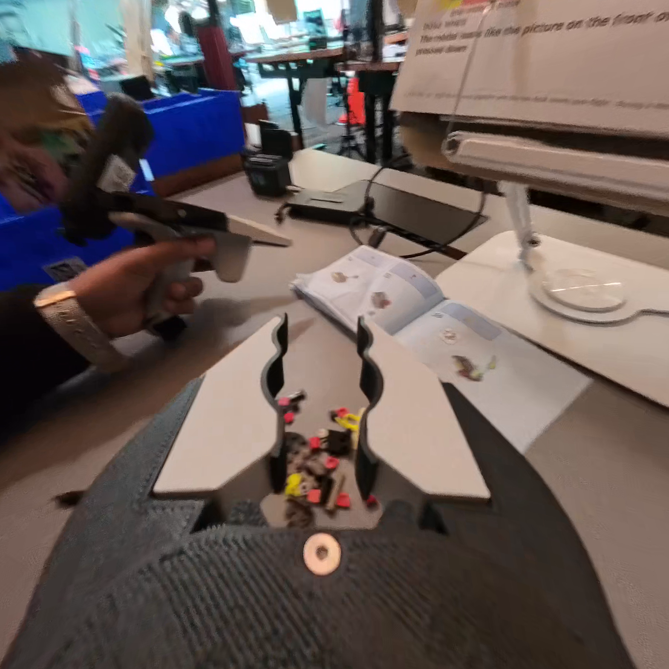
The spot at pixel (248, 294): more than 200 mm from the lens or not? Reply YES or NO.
YES
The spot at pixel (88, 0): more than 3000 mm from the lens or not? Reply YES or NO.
YES
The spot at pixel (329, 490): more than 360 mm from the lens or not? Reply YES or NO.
NO
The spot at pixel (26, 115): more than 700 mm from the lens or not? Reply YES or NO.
NO
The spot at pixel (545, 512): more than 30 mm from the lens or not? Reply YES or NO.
YES
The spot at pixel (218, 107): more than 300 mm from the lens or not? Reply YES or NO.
YES
